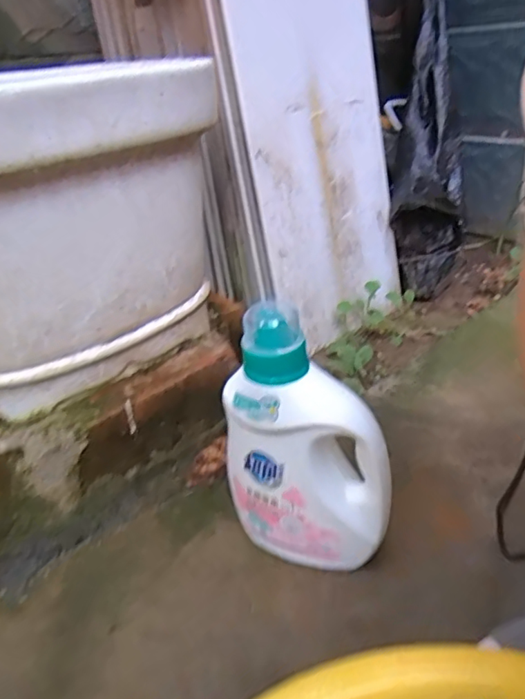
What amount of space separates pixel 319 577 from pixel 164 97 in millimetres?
463

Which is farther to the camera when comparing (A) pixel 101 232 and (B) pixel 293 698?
(A) pixel 101 232

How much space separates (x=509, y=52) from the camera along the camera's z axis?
96.6 centimetres

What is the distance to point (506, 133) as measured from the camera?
1049 millimetres

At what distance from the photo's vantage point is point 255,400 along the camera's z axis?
1.438 ft

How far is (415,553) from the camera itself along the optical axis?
20.12 inches

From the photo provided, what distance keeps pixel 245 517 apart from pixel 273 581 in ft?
0.20

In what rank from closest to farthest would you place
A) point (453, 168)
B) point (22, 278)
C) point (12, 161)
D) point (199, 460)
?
point (12, 161) → point (22, 278) → point (199, 460) → point (453, 168)

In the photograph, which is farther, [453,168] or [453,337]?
[453,168]

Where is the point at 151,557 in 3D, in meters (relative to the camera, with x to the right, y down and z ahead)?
(-0.108, 0.201, 0.539)

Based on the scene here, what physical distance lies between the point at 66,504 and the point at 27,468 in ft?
0.20

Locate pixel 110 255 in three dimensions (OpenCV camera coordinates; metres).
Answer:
(-0.152, -0.094, 0.536)

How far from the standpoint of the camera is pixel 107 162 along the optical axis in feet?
1.60

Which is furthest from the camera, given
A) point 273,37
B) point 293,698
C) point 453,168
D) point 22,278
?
point 453,168

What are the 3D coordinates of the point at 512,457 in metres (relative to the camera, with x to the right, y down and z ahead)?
(0.279, 0.119, 0.608)

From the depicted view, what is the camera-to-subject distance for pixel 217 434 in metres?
0.67

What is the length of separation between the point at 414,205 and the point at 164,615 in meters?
0.72

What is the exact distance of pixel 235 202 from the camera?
0.79 m

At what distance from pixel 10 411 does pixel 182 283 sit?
0.738ft

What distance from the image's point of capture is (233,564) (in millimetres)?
528

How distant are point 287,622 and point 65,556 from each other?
230mm

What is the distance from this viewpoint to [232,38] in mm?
688
